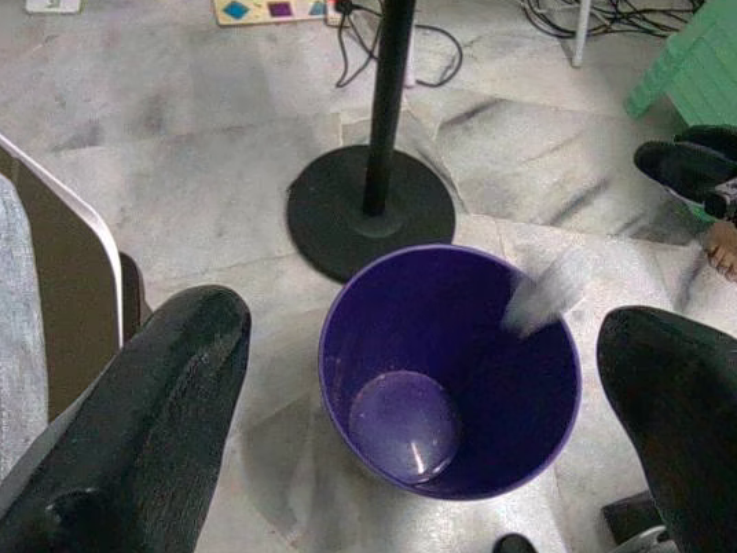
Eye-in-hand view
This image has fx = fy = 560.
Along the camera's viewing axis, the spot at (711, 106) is 1002 millimetres out.
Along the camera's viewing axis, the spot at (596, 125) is 1131 millimetres out.
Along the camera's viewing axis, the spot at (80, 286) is 286 millimetres out.
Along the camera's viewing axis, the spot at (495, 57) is 1181 millimetres out.
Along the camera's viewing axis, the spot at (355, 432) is 791 millimetres out.
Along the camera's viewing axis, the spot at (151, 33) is 1093 millimetres out.
